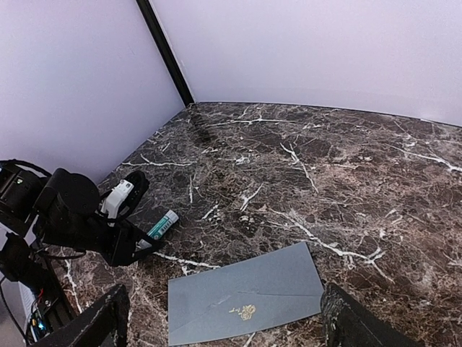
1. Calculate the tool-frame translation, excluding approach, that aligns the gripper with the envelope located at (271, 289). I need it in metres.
right: 0.062 m, down: 0.178 m
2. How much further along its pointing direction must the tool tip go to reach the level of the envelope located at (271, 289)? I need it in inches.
about 5.6 in
